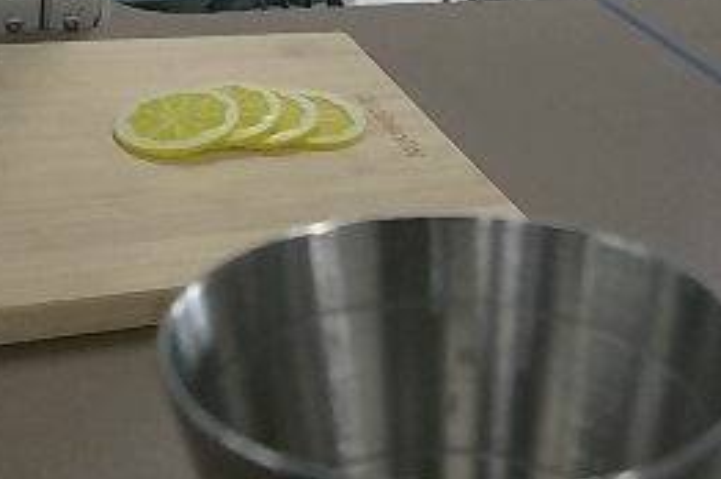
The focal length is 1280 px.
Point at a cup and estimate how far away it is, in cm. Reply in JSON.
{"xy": [458, 428], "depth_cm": 18.0}
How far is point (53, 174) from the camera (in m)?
0.555
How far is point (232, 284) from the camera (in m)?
0.168
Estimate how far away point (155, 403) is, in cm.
45.2
